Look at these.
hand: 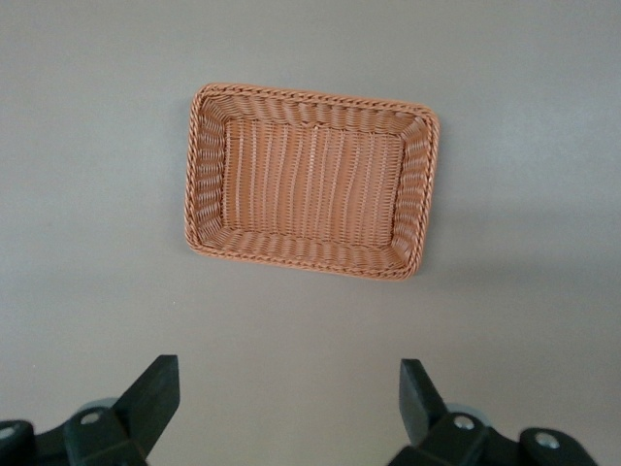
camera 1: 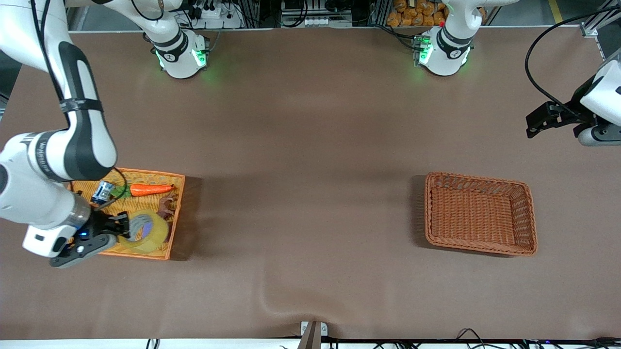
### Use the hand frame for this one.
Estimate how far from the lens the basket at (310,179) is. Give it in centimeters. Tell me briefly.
58.3 cm.

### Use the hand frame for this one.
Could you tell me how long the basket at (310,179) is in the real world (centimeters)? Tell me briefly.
About 34.7 cm.

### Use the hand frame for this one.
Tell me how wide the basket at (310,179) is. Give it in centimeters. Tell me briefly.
Probably around 24.5 cm.

